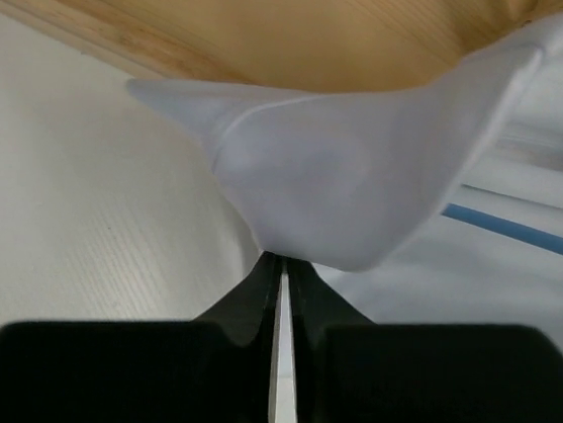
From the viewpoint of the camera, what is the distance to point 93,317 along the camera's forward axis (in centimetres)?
23.4

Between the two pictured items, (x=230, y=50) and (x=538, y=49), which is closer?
(x=538, y=49)

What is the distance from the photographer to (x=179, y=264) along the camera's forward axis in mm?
242

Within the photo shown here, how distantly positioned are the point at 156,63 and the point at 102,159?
0.074 meters

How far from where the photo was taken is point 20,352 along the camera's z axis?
0.112 ft

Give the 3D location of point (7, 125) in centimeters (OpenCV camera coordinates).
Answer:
(-15.0, -4.7, 21.7)

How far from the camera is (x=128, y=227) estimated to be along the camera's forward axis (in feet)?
0.768

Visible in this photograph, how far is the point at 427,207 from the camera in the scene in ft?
0.333

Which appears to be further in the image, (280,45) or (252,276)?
(280,45)

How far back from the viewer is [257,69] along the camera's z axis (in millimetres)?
237

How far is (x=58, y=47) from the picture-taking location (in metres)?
0.219

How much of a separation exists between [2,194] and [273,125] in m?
0.178

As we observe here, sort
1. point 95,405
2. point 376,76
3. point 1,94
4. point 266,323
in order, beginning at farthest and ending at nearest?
1. point 376,76
2. point 1,94
3. point 266,323
4. point 95,405

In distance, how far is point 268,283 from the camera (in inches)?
4.10

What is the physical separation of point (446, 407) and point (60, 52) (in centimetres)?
25.6

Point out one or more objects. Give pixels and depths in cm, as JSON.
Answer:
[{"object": "white skirt", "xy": [352, 182], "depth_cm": 11.8}]

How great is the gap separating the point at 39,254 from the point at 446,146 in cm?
22.3

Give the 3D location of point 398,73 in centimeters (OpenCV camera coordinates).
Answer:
(7.8, -9.1, 25.7)
